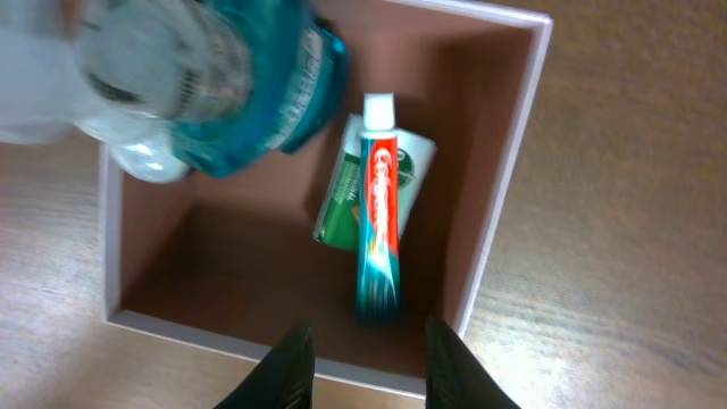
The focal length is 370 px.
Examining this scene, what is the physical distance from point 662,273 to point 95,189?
0.43 metres

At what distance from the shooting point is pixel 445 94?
0.25 m

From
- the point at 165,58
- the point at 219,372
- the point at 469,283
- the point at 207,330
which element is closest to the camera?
the point at 165,58

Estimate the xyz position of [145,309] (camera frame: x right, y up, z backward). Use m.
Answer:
(-0.130, -0.065, -0.222)

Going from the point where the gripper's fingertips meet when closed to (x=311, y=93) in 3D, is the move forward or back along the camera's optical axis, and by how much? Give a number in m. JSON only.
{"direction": "forward", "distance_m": 0.087}

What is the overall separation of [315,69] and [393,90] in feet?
0.29

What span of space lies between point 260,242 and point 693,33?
1.039 feet

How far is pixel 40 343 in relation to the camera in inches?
12.83

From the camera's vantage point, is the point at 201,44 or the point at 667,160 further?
the point at 667,160

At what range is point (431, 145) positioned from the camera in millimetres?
230

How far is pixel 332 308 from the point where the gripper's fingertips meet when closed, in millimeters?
180

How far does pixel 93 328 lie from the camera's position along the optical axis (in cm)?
31.7

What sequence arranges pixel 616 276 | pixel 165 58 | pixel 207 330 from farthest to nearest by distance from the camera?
pixel 616 276 > pixel 207 330 > pixel 165 58

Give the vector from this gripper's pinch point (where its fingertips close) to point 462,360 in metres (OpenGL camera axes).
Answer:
(0.020, 0.005, 0.026)

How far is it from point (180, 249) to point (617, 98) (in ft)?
1.05

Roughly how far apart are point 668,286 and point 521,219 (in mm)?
117

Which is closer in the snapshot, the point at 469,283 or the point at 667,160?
the point at 469,283

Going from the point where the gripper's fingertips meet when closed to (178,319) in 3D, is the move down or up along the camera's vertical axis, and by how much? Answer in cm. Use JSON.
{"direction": "down", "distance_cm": 3.5}

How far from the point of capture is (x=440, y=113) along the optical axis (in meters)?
0.25

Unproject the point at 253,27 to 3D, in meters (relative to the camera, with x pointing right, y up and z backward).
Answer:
(-0.034, 0.057, -0.119)

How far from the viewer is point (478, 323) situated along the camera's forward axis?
282 millimetres

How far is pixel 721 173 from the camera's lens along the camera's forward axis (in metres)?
0.24

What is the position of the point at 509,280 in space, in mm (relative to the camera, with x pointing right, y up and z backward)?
(110, -57, -272)

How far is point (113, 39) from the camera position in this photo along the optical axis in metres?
0.09

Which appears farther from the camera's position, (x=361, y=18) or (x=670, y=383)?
(x=670, y=383)

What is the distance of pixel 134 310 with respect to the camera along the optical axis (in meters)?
0.22

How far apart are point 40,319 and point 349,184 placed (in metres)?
0.31
